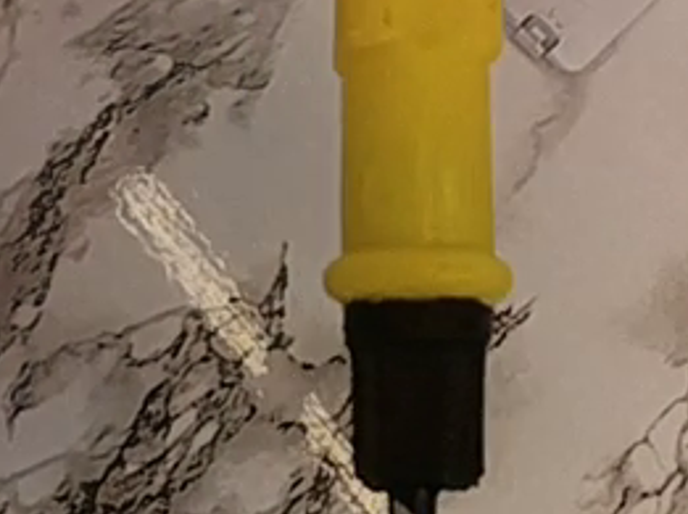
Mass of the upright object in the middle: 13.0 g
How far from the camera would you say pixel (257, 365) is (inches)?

7.7

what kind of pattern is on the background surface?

marble-like veining

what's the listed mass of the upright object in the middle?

13.0 g

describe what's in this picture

A yellow cylindrical object with a black lower section sits over a white marble-patterned surface with dark veins and a streak of reflected light.

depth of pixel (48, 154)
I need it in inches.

7.8

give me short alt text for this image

Yellow and black cylindrical object over a marble-patterned surface.

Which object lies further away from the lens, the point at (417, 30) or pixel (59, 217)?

pixel (59, 217)

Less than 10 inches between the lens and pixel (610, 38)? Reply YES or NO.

YES.

